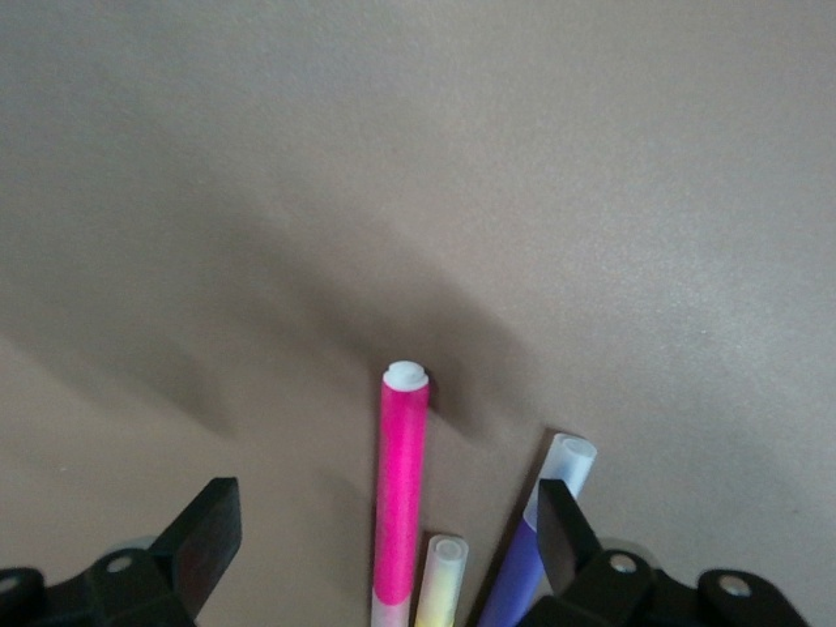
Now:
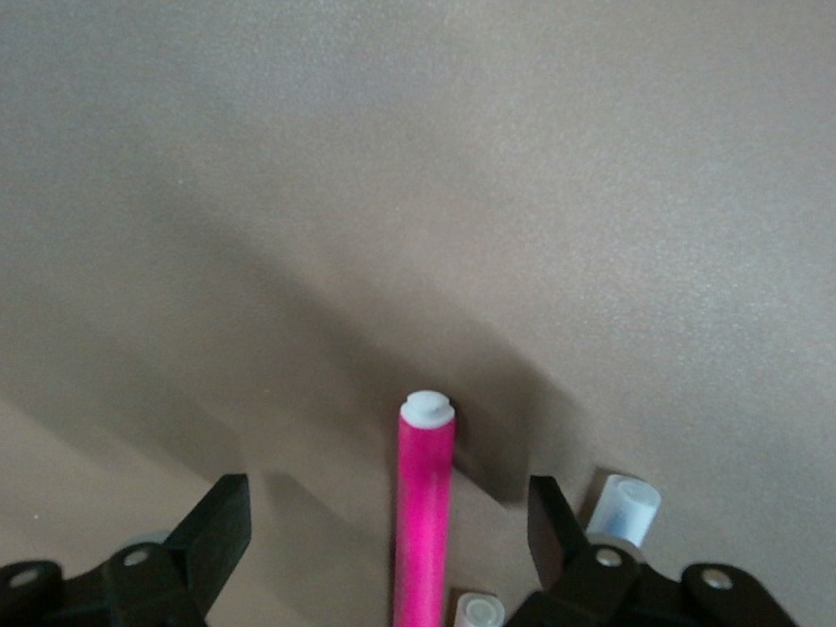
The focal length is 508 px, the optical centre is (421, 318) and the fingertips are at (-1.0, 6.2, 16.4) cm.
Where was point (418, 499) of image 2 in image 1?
[397, 458]
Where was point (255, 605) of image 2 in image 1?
[252, 543]
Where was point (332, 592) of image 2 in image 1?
[319, 531]
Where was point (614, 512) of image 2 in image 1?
[559, 463]
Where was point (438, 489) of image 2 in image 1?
[414, 448]
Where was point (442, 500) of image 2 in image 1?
[417, 459]
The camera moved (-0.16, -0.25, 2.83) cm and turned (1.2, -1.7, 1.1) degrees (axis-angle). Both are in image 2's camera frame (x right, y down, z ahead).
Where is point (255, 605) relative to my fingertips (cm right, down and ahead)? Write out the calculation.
In image 1: (252, 543)
Lens distortion: small
Corrected for the turn = (252, 543) rotated by (-1.2, 1.7, -1.1) degrees = (271, 557)
Disparity in y = 557 - 605 = -48 px
Pixels from centre = 557 - 318 = 239 px
Depth = (focal length * move down - pixels from centre * move ahead) / disparity = (508 * (-0.25) - 239 * 2.83) / (-48) = (-127 - 676.37) / (-48) = -803.37 / (-48) = 16.7 cm
Right of the camera = (x - centre x) * depth / focal length = (255 - 421) * 16.7 / 508 = -5.5 cm
Down from the camera = (y - centre y) * depth / focal length = (605 - 318) * 16.7 / 508 = 9.4 cm
From the fingertips = (right, down, depth) - fingertips = (-5.5, 9.4, 16.7) - (-1.0, 6.2, 16.4) = (-4.5, 3.2, 0.3) cm
Between the fingers? no
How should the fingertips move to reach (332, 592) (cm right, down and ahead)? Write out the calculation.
In image 1: (319, 531)
Lens distortion: small
Corrected for the turn = (319, 531) rotated by (-1.2, 1.7, -1.1) degrees = (338, 544)
Disparity in y = 544 - 592 = -48 px
Pixels from centre = 544 - 318 = 226 px
Depth = (focal length * move down - pixels from centre * move ahead) / disparity = (508 * (-0.25) - 226 * 2.83) / (-48) = (-127 - 639.58) / (-48) = -766.58 / (-48) = 16.0 cm
Right of the camera = (x - centre x) * depth / focal length = (332 - 421) * 16.0 / 508 = -2.8 cm
Down from the camera = (y - centre y) * depth / focal length = (592 - 318) * 16.0 / 508 = 8.6 cm
From the fingertips = (right, down, depth) - fingertips = (-2.8, 8.6, 16.0) - (-1.0, 6.2, 16.4) = (-1.8, 2.4, -0.4) cm
Between the fingers? no
